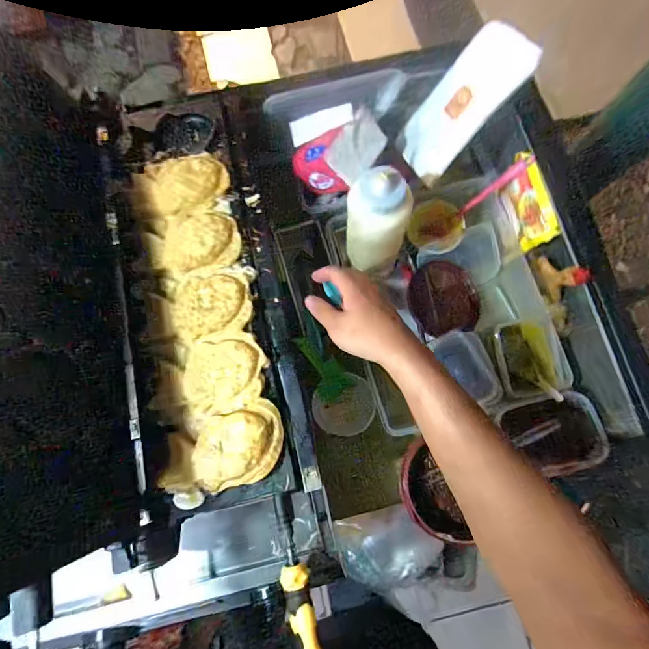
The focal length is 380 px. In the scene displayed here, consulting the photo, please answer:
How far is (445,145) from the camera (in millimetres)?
547

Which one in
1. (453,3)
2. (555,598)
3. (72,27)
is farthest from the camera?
(453,3)

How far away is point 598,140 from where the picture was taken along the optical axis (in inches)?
17.66

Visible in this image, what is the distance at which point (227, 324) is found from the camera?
42.2 cm

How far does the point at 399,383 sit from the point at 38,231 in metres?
0.372

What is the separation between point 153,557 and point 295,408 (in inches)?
7.79

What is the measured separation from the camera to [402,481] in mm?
468

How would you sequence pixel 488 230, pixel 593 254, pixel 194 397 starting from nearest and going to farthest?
pixel 194 397 → pixel 593 254 → pixel 488 230

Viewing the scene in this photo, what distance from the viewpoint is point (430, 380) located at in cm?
36.4

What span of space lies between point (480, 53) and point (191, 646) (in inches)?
37.72

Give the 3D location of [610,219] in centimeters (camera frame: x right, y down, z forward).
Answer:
(33.5, -12.3, 44.2)

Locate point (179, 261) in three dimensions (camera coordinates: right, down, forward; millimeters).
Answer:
(-165, -71, 429)

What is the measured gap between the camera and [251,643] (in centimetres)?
57.2

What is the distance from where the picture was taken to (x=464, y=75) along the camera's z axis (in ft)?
1.706

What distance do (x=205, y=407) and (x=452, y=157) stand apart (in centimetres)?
47.2

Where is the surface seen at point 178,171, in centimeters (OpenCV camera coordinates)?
(-17.7, -18.6, 45.8)

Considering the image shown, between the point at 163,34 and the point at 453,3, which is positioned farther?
the point at 453,3

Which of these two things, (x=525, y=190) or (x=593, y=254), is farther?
(x=525, y=190)

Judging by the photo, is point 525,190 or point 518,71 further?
point 525,190

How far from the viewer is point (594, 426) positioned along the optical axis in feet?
1.642

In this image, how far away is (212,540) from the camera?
432mm

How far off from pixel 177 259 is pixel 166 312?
0.062 metres

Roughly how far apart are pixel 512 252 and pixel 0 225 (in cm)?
64.7
